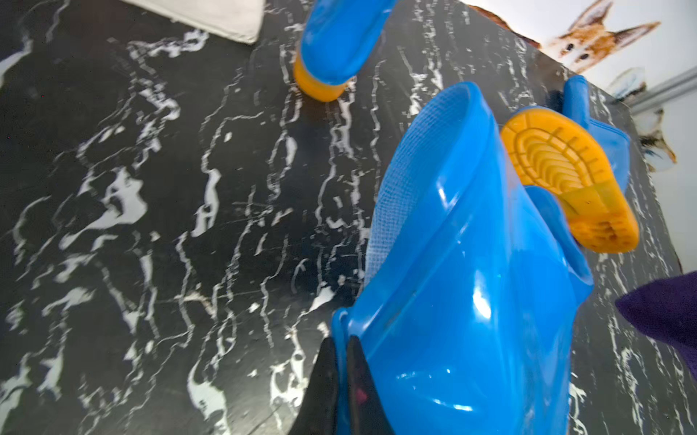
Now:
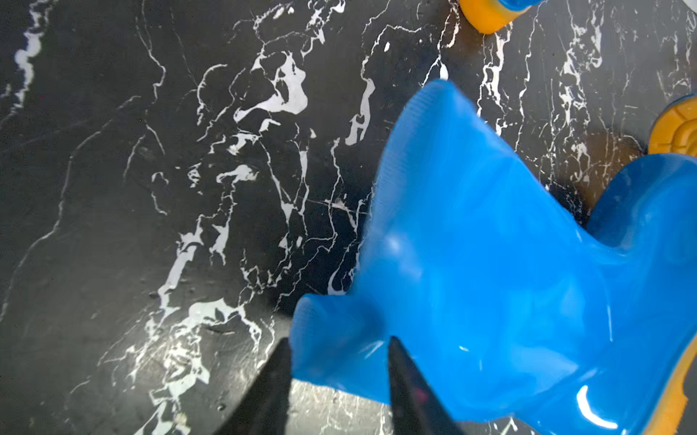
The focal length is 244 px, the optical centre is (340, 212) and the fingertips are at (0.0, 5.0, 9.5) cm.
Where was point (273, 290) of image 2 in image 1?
[122, 408]
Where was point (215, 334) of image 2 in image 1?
out of view
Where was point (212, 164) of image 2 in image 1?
[37, 298]
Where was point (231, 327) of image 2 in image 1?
out of view
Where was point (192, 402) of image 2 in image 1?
out of view
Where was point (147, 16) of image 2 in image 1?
out of view
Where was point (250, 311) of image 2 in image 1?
out of view
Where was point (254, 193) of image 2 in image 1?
[90, 314]
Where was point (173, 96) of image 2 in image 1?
out of view
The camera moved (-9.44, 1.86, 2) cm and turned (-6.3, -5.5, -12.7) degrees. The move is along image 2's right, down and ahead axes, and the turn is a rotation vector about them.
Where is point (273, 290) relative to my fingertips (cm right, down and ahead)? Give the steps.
Match in image 1: (122, 408)
Lens distortion: small
With the camera's turn undone = (122, 408) rotated by (6.3, 5.5, 12.7) degrees = (144, 313)
Disparity in x = 144 - 273 = -129 px
Pixels from centre = 144 - 340 = -196 px
Depth = (focal length · move right - pixels from centre · move ahead) / disparity = (244 · (-9.44) - (-196) · 2) / (-129) = (-2303.36 - (-392)) / (-129) = -1911.36 / (-129) = 14.8 cm
Right of the camera ≈ -4.1 cm
Down from the camera ≈ 4.4 cm
Offset = (right, down, depth) - fingertips = (-4.1, 4.4, 14.8) - (0.0, 5.0, 9.5) = (-4.1, -0.6, 5.3) cm
Would closing now pinch that exact spot? no
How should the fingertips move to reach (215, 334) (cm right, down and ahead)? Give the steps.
Match in image 1: out of view, so can't triangulate
Estimated depth ≈ 13.8 cm
Right of the camera ≈ -7.1 cm
Down from the camera ≈ 6.4 cm
Offset = (right, down, depth) - fingertips = (-7.1, 6.4, 13.8) - (0.0, 5.0, 9.5) = (-7.1, 1.4, 4.3) cm
Would closing now pinch that exact spot? no
